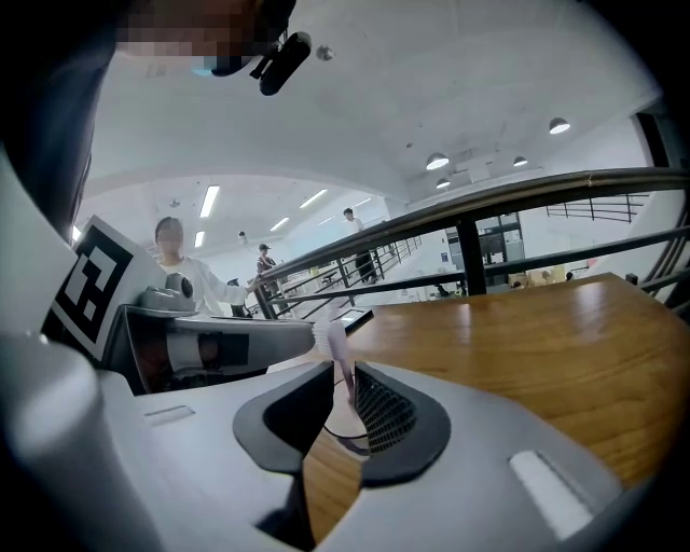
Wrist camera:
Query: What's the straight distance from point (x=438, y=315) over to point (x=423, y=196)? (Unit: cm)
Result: 676
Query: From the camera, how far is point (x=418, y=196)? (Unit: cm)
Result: 567
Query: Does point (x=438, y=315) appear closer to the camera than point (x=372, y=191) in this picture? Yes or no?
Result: yes
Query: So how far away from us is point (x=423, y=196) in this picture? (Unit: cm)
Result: 558
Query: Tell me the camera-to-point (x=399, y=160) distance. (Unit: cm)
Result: 412
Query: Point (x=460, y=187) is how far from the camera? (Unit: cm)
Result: 467
